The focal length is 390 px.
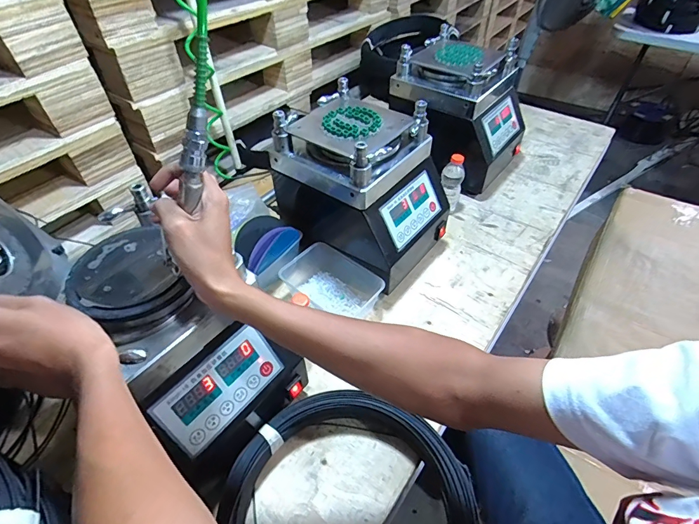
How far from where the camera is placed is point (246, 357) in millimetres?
509

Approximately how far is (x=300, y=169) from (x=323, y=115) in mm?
115

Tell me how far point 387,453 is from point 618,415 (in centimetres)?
37.7

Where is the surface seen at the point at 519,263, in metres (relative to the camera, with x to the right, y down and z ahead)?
(0.360, 0.004, 0.832)

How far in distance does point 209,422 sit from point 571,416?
1.281 ft

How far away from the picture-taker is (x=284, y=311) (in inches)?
14.59

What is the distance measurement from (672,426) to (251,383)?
42.7 cm

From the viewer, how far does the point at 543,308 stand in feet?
5.651

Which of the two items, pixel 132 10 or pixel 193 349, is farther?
pixel 132 10

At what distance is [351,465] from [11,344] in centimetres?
43.3

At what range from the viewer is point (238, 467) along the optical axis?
0.507 meters

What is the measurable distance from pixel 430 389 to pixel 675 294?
91.3 centimetres

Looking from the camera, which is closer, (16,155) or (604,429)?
(604,429)

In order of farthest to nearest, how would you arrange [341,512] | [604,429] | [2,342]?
1. [341,512]
2. [2,342]
3. [604,429]

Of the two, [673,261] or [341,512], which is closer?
[341,512]

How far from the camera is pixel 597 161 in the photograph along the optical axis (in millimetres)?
1102

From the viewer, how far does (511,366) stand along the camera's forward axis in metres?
0.339

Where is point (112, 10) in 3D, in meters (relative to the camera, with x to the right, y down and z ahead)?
(-0.461, -0.489, 0.759)

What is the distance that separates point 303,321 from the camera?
0.367 m

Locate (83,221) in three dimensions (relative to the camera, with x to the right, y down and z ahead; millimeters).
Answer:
(-689, -104, 1012)

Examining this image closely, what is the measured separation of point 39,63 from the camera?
2.331 feet

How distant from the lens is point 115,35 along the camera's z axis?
78.2 centimetres

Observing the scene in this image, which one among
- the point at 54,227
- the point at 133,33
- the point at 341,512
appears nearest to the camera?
the point at 341,512
